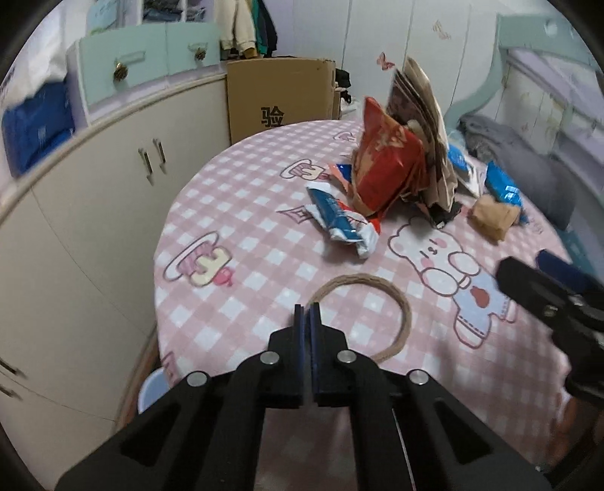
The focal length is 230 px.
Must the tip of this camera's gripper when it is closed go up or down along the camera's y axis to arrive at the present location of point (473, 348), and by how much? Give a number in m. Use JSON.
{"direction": "down", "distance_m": 0.029}

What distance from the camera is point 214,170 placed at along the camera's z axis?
242 millimetres

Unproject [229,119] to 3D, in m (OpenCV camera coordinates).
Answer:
(-0.345, -0.617, 0.911)

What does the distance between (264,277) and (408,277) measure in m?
0.100

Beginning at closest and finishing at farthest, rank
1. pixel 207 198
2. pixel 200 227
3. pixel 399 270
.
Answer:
pixel 399 270 → pixel 200 227 → pixel 207 198

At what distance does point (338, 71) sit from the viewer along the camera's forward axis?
1087 mm

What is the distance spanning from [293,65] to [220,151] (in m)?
0.513

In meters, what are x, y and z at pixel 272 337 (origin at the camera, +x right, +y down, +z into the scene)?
(-0.014, 0.037, 0.095)

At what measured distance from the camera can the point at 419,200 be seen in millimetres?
185

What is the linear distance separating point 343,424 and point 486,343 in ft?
0.371

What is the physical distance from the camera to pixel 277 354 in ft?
0.277

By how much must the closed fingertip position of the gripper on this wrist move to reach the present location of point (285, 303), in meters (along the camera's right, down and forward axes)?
(-0.011, -0.004, 0.005)

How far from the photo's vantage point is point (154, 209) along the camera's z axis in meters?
0.646

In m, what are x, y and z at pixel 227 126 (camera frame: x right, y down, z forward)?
(-0.364, -0.597, 0.939)

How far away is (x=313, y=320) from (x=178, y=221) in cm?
15.0

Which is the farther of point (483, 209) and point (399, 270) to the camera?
point (483, 209)

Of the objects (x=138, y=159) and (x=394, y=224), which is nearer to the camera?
(x=394, y=224)

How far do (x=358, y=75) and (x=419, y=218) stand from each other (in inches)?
59.82

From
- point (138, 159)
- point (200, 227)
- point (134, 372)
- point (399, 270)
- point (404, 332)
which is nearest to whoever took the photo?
point (404, 332)

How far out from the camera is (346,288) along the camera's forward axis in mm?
145

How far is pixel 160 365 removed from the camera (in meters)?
0.702

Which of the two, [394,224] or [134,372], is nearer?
[394,224]

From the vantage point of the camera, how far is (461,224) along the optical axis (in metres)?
0.201

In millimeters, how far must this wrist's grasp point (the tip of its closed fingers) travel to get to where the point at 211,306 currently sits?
56

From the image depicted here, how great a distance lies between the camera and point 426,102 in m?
0.141

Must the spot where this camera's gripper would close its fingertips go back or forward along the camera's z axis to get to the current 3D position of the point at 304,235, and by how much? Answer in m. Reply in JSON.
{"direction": "forward", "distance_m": 0.045}

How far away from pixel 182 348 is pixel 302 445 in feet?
0.271
